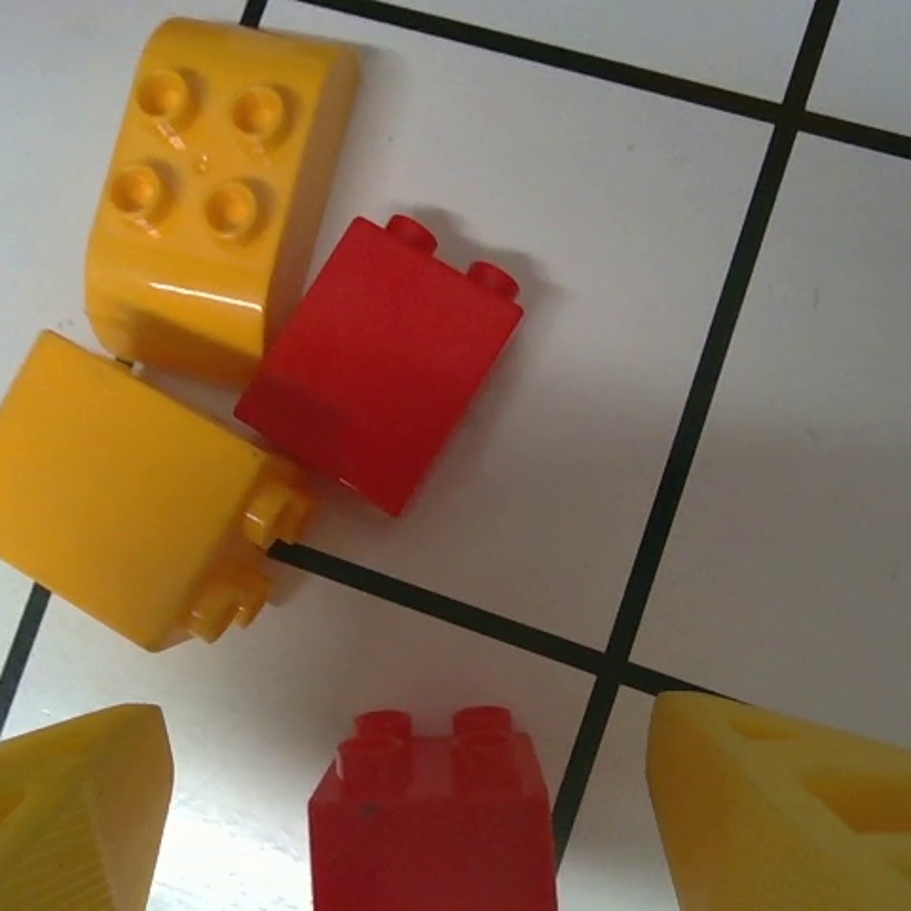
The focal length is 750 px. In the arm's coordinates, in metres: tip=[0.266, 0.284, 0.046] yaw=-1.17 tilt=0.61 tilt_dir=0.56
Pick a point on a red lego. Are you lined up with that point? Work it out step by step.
Red lego: at (431, 817)
Where the gripper would land if it went straight down: (426, 693)
Error right in the image ≈ 0.003 m
Error up in the image ≈ -0.011 m
Image right, in the arm's axes = (cos(yaw), sin(yaw)) = (cos(-1.17), sin(-1.17)) = (0.390, -0.921)
Image up, in the arm's axes = (-sin(yaw), cos(yaw)) = (0.921, 0.390)
Move = error right × image right + error up × image up = 0.003 × (0.390, -0.921) + (-0.011) × (0.921, 0.390) = (-0.009, -0.007) m
Target = tip + move = (0.266, 0.284) + (-0.009, -0.007) = (0.257, 0.277) m
Length of the move = √((-0.009)² + (-0.007)²) = 0.011 m
Lined up (within 0.02 m)? 0.011 < 0.02, so yes
